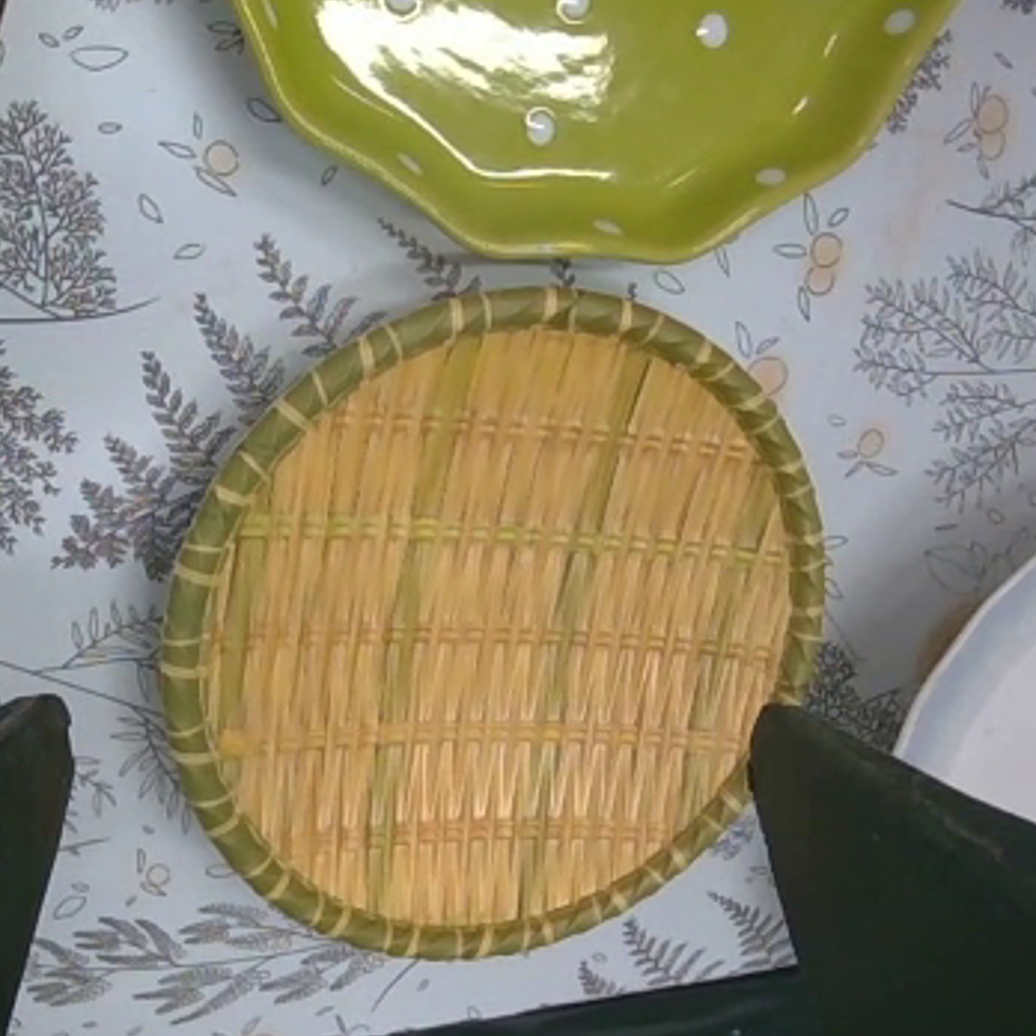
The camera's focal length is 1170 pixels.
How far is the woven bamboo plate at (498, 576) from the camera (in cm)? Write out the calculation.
Physical size ≈ 17.4 cm
Edges: (330, 932), (650, 310)
Apparent size = √((650 − 330)² + (932 − 310)²) = 699 px
Distance = focal length × physical size ÷ apparent size = 1170 × 17.4 ÷ 699 = 29.1 cm
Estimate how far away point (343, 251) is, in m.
0.273
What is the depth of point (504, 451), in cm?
28.7
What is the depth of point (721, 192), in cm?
28.0
